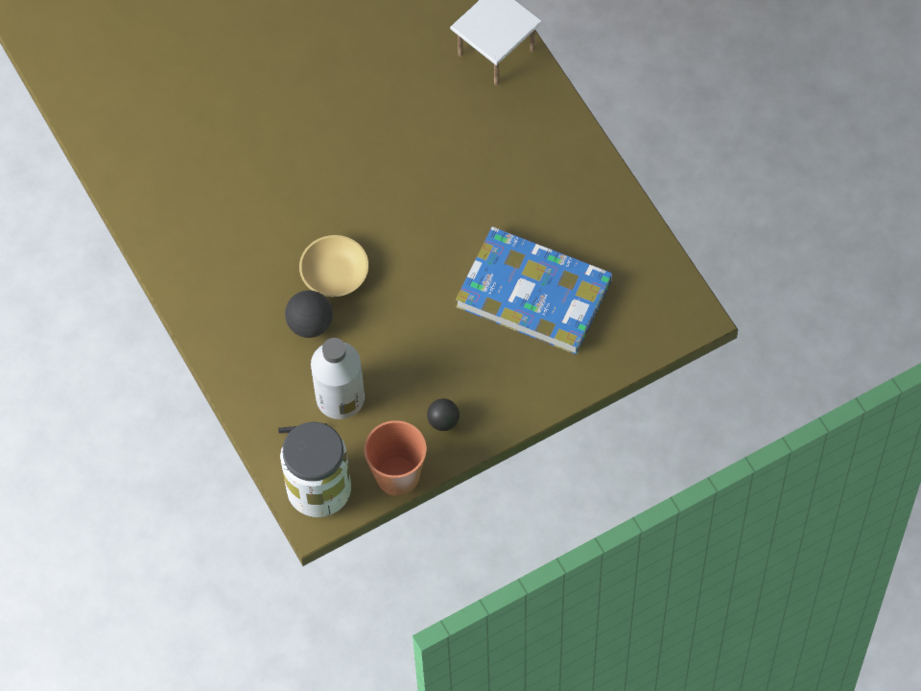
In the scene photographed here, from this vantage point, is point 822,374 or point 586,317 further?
point 822,374

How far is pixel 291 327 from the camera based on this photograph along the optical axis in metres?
3.835

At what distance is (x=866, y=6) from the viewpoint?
16.481 ft

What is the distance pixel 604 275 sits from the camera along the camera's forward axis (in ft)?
12.709

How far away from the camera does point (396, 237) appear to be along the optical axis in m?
3.930

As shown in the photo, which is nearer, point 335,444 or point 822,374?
point 335,444

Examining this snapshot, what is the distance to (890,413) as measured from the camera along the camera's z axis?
10.590 feet

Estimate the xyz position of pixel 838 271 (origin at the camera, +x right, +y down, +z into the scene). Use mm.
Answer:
(627, -123, 4801)

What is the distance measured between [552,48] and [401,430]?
1433 mm

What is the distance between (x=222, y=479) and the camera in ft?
15.288

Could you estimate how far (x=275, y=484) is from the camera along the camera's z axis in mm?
3776

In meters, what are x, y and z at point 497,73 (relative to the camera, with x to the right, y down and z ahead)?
(0.051, -0.376, 4.002)

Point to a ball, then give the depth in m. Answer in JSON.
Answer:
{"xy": [308, 314], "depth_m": 3.815}

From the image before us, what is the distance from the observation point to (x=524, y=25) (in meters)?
3.984

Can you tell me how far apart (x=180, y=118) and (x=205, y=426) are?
81.7 cm

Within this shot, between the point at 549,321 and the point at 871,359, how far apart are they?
1.045m

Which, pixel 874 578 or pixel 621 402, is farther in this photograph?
pixel 621 402

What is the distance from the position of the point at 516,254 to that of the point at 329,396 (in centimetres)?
33.8
